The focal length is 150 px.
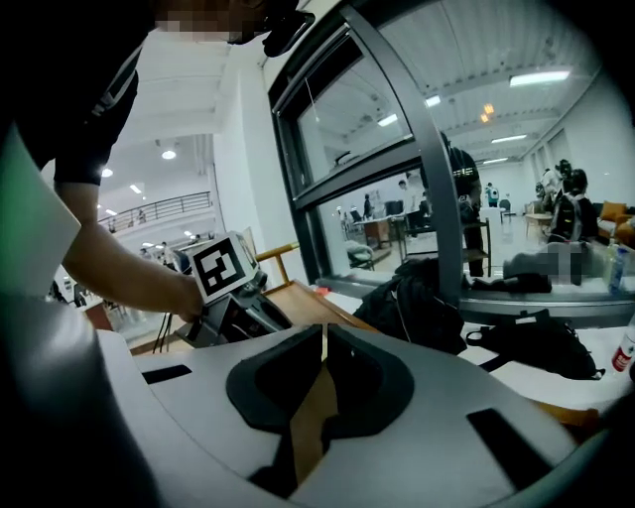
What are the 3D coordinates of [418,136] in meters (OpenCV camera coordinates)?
(0.309, -0.376, 0.359)

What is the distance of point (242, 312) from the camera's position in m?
0.158

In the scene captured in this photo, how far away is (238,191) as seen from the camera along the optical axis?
1.210 metres

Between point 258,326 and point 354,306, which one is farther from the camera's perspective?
point 354,306

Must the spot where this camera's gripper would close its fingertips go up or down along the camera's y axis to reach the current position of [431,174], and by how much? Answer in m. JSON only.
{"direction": "up", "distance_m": 0.302}

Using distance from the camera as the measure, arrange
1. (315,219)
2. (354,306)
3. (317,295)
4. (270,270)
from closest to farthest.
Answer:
(317,295)
(354,306)
(270,270)
(315,219)

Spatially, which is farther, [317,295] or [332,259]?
[332,259]

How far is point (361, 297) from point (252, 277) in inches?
30.44

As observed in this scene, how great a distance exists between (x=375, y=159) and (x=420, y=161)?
173 millimetres

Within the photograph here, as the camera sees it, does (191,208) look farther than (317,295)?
Yes

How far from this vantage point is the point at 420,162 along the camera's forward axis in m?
0.442

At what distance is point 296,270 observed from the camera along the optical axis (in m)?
1.104

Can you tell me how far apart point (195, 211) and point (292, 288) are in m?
6.946

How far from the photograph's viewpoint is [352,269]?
137.5cm

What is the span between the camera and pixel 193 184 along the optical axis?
188.21 inches

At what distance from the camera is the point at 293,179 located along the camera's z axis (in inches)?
40.21

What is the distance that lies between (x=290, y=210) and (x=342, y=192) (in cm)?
43.1

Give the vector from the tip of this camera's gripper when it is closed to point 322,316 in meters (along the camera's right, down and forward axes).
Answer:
(0.009, 0.070, 0.176)

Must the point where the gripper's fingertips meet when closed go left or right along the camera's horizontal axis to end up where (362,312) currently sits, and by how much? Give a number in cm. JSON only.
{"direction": "right", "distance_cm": 17.9}

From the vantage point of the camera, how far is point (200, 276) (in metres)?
0.140

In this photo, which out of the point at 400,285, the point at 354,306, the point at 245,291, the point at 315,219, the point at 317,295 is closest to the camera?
the point at 245,291

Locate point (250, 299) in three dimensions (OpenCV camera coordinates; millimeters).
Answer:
(-94, 60, 182)

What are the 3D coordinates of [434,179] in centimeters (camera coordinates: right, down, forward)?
(34.9, -23.2, 37.5)

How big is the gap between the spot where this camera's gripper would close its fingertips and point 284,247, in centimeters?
43.0

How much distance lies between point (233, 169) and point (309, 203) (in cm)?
93.2

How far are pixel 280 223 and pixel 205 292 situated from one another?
3.052 feet

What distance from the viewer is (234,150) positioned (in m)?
1.075
